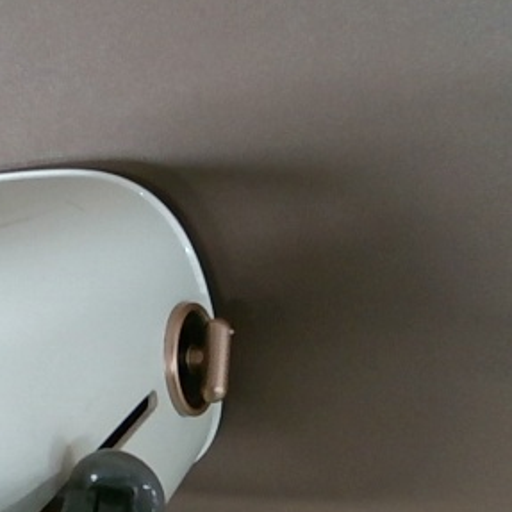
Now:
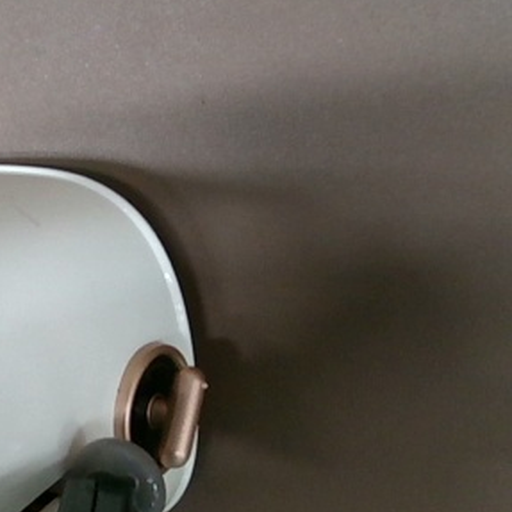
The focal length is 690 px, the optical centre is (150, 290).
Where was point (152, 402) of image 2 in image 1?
[189, 351]
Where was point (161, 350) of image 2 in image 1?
[191, 307]
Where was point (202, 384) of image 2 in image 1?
[229, 330]
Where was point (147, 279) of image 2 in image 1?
[172, 251]
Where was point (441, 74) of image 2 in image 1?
[394, 59]
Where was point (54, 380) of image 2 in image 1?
[121, 333]
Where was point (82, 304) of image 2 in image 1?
[130, 272]
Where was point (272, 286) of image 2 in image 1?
[272, 248]
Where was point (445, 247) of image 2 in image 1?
[412, 197]
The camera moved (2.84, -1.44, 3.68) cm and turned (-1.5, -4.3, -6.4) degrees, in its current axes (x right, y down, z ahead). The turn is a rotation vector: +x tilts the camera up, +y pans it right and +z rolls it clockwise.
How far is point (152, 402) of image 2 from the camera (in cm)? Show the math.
Same point in image 1: (189, 351)
Lens distortion: small
Without the rotation = (189, 351) rotated by (1.5, 4.3, 6.4) degrees = (235, 340)
Parallax in x = 235 - 152 = 83 px
Pixels from centre = 235 - 150 = 85 px
Depth = (focal length × move right - pixels from centre × move ahead) / parallax = (690 × 2.84 - 85 × 3.68) / 83 = (1959.6 - 312.8) / 83 = 1646.8 / 83 = 19.8 cm
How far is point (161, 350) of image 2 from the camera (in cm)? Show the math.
Same point in image 1: (191, 307)
Lens distortion: small
Without the rotation = (191, 307) rotated by (1.5, 4.3, 6.4) degrees = (242, 296)
Parallax in x = 242 - 161 = 81 px
Pixels from centre = 242 - 150 = 92 px
Depth = (focal length × move right - pixels from centre × move ahead) / parallax = (690 × 2.84 - 92 × 3.68) / 81 = (1959.6 - 338.56) / 81 = 1621.04 / 81 = 20.0 cm
